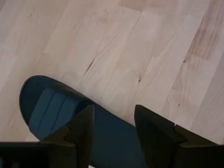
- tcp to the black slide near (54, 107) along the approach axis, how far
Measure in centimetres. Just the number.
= 8.8
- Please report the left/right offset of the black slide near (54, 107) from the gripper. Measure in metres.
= 0.069 left
